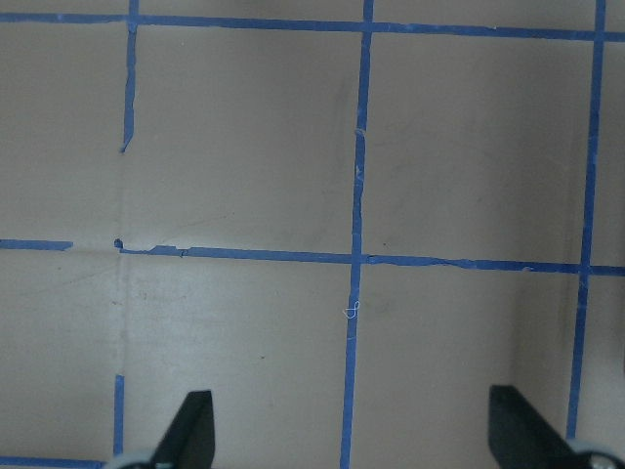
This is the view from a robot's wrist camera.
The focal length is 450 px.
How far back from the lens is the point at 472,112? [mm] The z-distance from the camera to the point at 472,112 is 467 millimeters.
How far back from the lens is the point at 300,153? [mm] The z-distance from the camera to the point at 300,153 is 471 millimeters.
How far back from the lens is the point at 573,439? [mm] The z-distance from the camera to the point at 573,439 is 479 millimeters.
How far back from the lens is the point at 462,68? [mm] The z-distance from the camera to the point at 462,68 is 465 millimeters.
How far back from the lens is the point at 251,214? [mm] The z-distance from the camera to the point at 251,214 is 475 millimeters.
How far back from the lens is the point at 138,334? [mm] The z-distance from the camera to the point at 138,334 is 481 millimeters.
